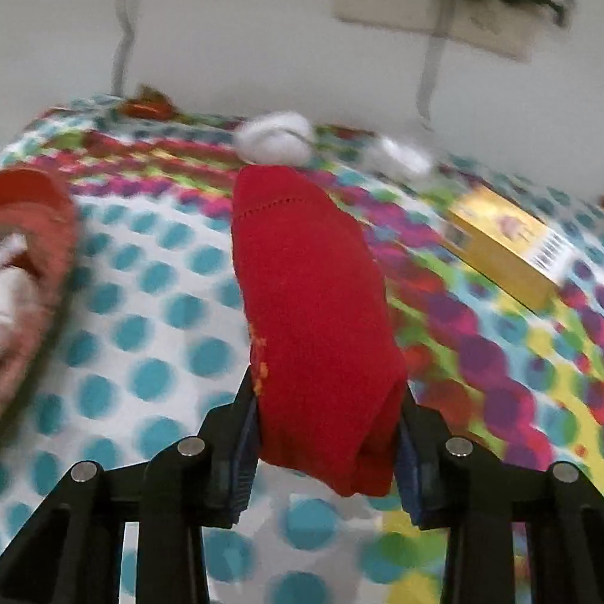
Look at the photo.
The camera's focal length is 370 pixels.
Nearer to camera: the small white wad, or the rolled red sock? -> the rolled red sock
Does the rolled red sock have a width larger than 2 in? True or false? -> false
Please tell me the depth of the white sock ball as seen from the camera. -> 10.2 in
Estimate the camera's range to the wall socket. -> 8.8 in
